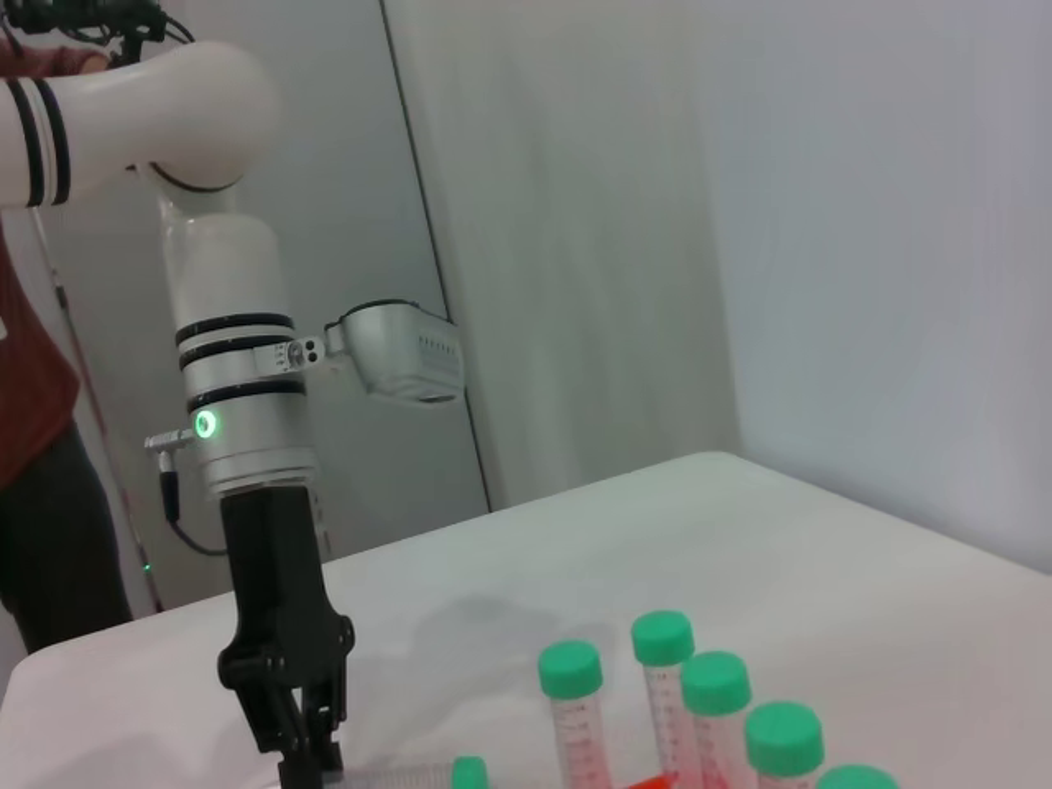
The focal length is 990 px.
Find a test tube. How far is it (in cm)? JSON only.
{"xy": [783, 730], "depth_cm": 26.4}
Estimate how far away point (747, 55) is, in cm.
73.3
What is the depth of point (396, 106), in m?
1.708
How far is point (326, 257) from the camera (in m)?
1.718
